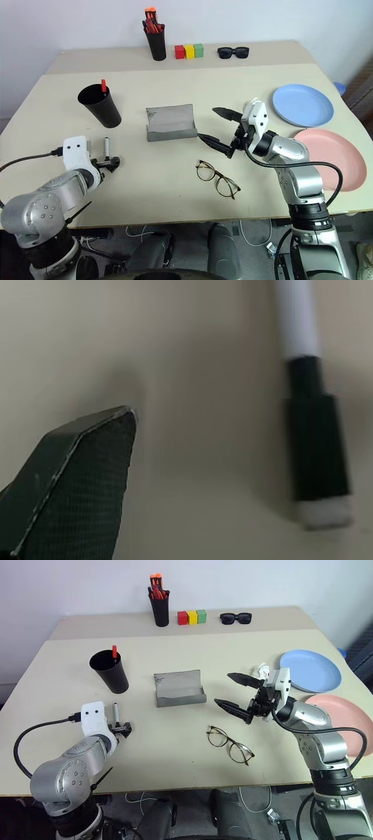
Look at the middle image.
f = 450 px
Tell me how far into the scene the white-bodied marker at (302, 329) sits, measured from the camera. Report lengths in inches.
4.4in

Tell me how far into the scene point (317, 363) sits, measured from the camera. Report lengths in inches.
4.3in

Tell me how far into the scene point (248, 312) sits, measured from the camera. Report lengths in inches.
4.6in

